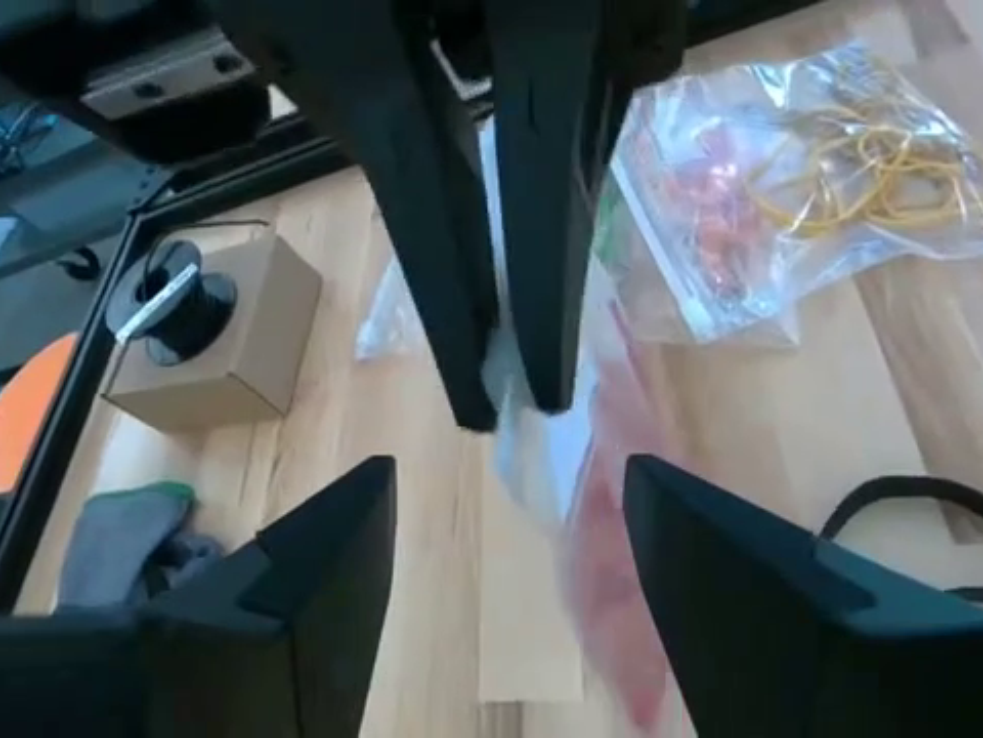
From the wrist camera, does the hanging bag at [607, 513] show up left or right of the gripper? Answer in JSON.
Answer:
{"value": "right"}
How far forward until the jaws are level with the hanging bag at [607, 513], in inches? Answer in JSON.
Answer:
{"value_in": 6.0}
